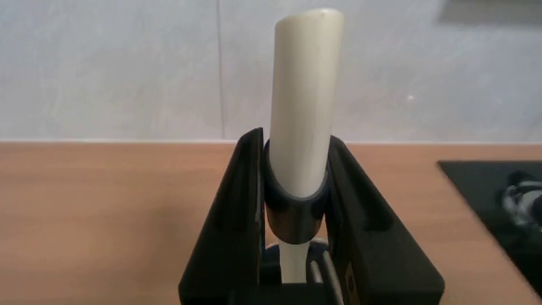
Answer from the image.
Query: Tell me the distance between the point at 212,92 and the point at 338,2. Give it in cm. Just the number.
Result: 31.1
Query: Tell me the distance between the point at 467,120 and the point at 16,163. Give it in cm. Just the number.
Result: 104.1
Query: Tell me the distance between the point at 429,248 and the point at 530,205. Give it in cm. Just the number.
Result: 30.5
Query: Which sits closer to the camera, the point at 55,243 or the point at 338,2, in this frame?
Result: point at 55,243
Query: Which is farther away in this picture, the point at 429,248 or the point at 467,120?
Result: point at 467,120
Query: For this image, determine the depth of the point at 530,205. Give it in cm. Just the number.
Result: 65.3
